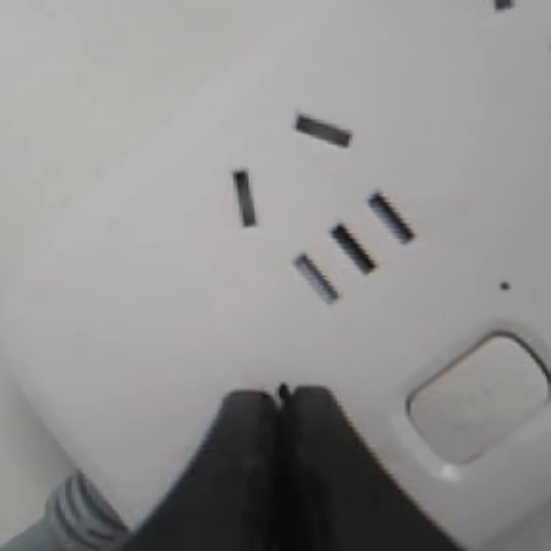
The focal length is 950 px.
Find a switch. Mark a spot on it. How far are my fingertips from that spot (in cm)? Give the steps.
Where the fingertips would meet: at (285, 498), depth ≈ 12.0 cm
Switch: at (496, 386), depth ≈ 11.6 cm
Ahead = object depth − fingertip depth = 11.6 − 12.0 = -0.4 cm
Right of the fingertips ≈ 2.6 cm
Down from the fingertips ≈ -1.5 cm
Straight-line distance = √(ahead² + right² + down²) = √((-0.4)² + 2.6² + (-1.5)²) = 3.0 cm
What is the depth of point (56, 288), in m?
0.124
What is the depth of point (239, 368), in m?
0.120
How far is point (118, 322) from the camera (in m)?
0.122
